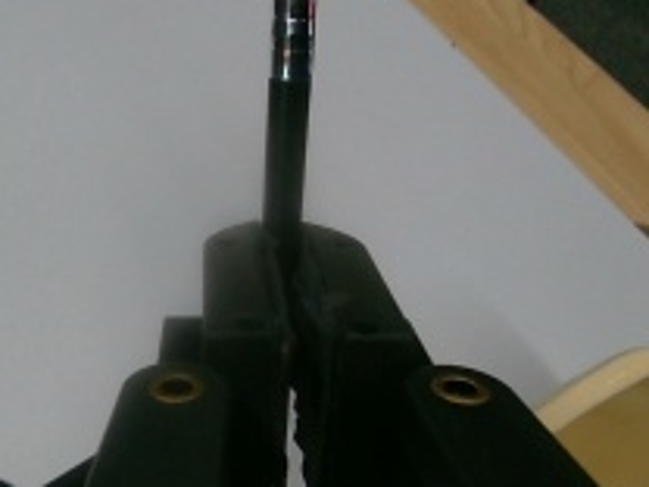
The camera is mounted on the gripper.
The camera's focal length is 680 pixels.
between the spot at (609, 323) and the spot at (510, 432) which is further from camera the spot at (609, 323)
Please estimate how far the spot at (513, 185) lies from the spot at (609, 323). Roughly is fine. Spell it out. eight centimetres
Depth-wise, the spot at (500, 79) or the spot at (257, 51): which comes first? the spot at (257, 51)
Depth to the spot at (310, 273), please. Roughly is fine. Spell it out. nine centimetres
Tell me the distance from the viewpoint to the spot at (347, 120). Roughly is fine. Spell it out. thirty-five centimetres
